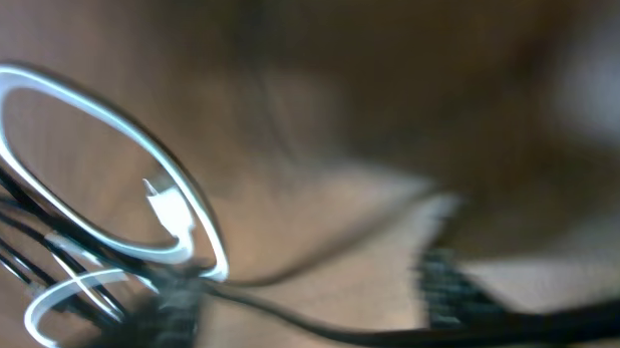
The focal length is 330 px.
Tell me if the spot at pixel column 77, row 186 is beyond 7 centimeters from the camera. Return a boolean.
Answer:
true
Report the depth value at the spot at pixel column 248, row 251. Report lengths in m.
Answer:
Approximately 0.120 meters.
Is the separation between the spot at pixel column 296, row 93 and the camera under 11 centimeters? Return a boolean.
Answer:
true
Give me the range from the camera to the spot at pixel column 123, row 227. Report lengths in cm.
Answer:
Approximately 14.3 centimeters.
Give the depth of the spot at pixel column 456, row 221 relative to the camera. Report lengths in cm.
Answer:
About 8.1 centimeters.
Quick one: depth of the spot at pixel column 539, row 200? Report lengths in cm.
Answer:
Roughly 7.0 centimeters.
